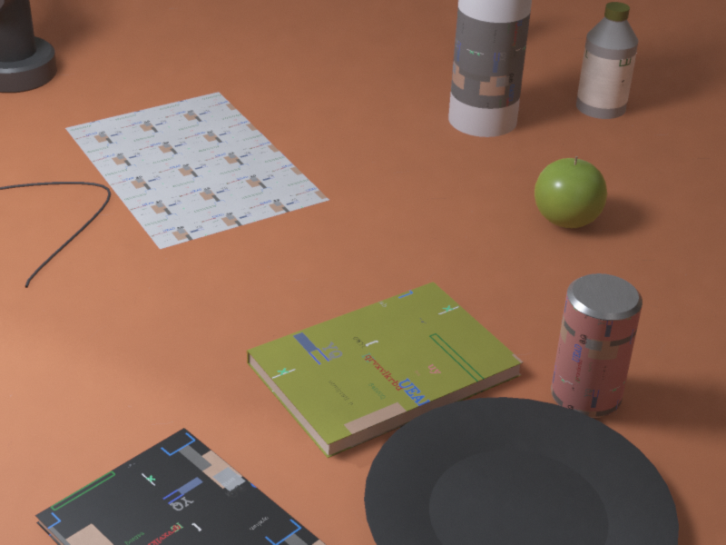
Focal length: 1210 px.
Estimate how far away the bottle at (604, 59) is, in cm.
152.5
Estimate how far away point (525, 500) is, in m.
1.021
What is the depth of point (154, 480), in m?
1.017
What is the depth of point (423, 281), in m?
1.274
